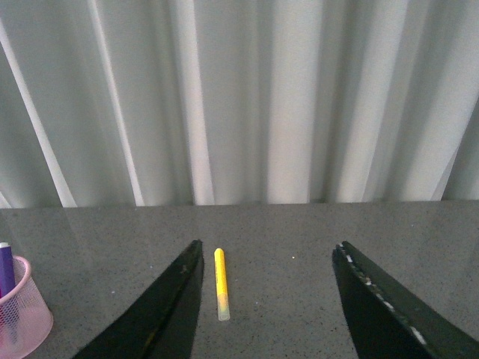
Q: How far must I push the gripper forward so the fingertips line up with the pink cup? A rough figure will do.
A: 15 cm
Q: How much more forward travel do the fingers need to be level with the purple pen seen at (7, 276)? A rough figure will do.
A: 18 cm
Q: does the gripper need to shift right to line up with the purple pen seen at (7, 276)
Yes or no?
A: no
Q: If I want the jaws centered on the pink cup vertically in the wrist view, how far up or down do I go? A rough figure will do.
A: down: 24 cm
